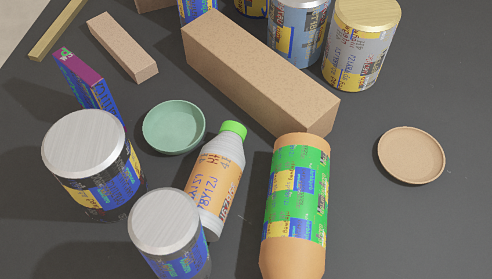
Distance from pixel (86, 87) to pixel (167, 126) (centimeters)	10.9
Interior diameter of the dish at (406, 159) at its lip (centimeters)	7.2
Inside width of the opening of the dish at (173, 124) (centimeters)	7.1
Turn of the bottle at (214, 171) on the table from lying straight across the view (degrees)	73
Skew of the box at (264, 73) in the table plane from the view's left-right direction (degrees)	46
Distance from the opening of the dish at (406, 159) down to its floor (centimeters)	0.9
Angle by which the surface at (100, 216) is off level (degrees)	90
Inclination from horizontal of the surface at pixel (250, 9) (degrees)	87
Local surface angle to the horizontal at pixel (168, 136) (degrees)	0
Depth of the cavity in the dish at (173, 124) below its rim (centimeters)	1.6
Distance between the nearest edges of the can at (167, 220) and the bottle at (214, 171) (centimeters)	0.4
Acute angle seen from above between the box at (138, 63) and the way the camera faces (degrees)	40
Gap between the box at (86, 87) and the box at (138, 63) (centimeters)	5.7
